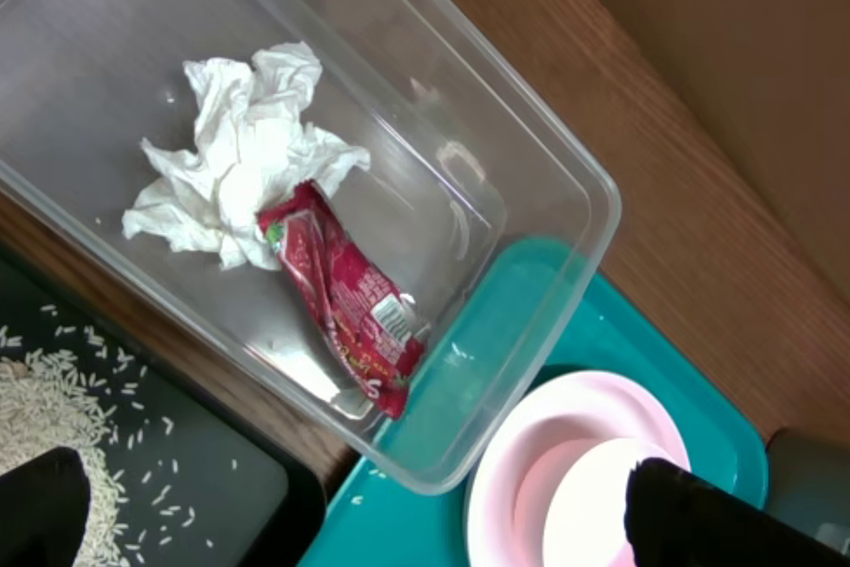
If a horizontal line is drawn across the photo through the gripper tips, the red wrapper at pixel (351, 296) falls above it.
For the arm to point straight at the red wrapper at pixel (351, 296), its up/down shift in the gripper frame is 7.2 centimeters down.
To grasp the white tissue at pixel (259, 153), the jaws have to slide left.
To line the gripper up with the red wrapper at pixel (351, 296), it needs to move 0.4 centimeters left.
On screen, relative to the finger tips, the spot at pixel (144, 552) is lower.
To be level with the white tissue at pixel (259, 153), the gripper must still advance 20.4 centimeters.
